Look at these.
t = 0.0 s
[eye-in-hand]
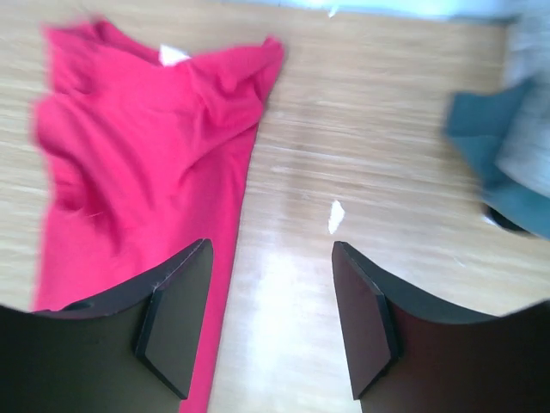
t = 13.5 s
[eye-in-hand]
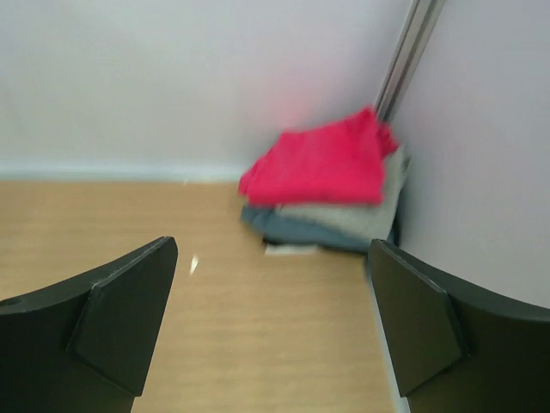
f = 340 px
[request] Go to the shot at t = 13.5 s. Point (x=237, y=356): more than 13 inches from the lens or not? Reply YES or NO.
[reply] YES
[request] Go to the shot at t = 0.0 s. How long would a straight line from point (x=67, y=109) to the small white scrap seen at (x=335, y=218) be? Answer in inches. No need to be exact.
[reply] It comes to 11 inches.
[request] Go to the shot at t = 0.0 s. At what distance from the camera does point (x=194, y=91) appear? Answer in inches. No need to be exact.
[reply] 12 inches, roughly.
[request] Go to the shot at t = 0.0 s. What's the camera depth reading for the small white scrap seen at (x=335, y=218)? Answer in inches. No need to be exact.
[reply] It's roughly 12 inches from the lens.
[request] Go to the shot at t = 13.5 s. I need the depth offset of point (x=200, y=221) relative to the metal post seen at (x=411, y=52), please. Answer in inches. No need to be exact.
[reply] 5 inches farther.
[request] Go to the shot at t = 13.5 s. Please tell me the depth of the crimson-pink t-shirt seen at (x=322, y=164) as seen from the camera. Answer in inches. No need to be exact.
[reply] It's about 20 inches away.
